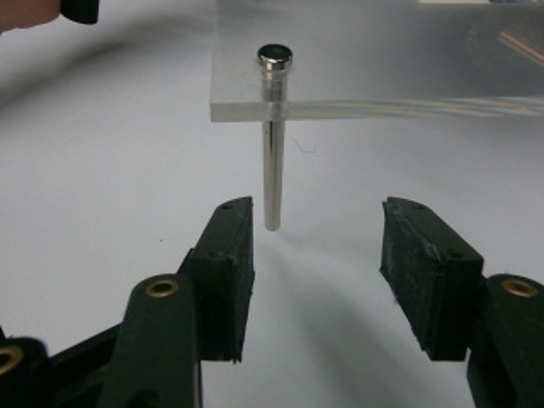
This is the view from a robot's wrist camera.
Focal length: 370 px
ok so point [124, 172] and point [184, 232], which one is further away from the camera in this shot
1. point [184, 232]
2. point [124, 172]
Answer: 2. point [124, 172]
I want to know how far point [470, 325] is from the camera.
1. 28.8 cm
2. 14.1 cm
3. 3.4 cm
4. 6.9 cm
Answer: 4. 6.9 cm
So how far away from us is point [39, 283] in this picture?
1. 4.1 cm
2. 6.5 cm
3. 10.3 cm
4. 16.2 cm
Answer: 4. 16.2 cm
Is it point [201, 167] or point [177, 62] that's farther from the camera?
1. point [177, 62]
2. point [201, 167]
Answer: 1. point [177, 62]
